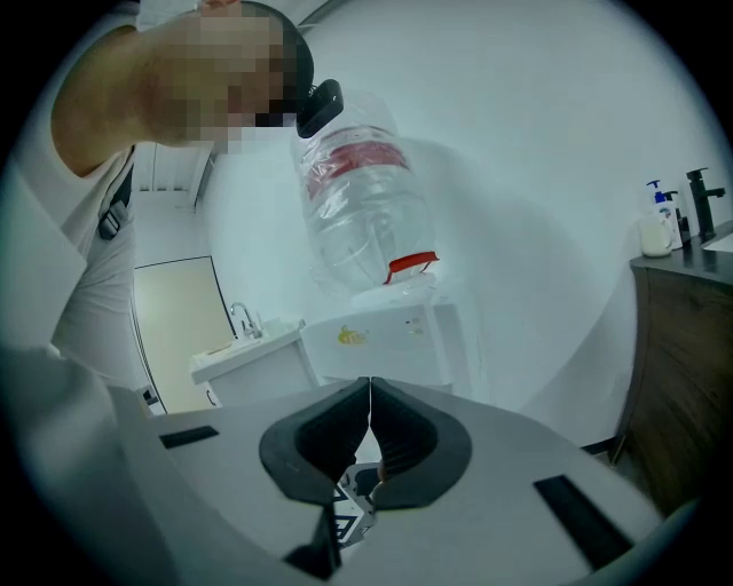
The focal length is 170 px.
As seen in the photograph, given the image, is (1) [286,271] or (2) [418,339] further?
(1) [286,271]

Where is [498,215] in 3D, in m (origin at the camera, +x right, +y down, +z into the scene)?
(0.308, -0.180, 0.332)

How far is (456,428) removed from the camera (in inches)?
2.06

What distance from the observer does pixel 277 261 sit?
80.9cm

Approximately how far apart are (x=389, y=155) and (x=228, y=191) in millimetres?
1571

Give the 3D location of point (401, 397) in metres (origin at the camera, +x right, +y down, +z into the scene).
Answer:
(0.018, 0.056, 0.082)

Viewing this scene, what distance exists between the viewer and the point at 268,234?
0.820 meters

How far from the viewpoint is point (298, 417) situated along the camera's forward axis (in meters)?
0.063

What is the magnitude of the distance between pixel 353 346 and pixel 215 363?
549 mm

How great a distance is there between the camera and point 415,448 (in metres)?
0.063

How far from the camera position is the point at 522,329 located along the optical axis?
0.343 m

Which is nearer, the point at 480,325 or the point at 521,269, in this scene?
the point at 521,269

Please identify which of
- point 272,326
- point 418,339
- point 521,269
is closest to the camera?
point 418,339

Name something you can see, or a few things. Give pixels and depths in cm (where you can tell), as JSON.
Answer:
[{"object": "pump bottle", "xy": [656, 223]}, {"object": "tap", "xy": [253, 330], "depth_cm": 98.4}, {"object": "white sink cabinet", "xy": [245, 361], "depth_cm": 53.4}, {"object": "black faucet", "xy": [701, 200]}, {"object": "big upturned bottle", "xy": [361, 195], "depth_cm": 24.8}]

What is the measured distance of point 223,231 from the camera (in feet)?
3.977

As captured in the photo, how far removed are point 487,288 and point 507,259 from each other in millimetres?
88

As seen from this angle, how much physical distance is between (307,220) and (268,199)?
712mm

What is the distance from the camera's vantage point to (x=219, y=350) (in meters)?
1.031
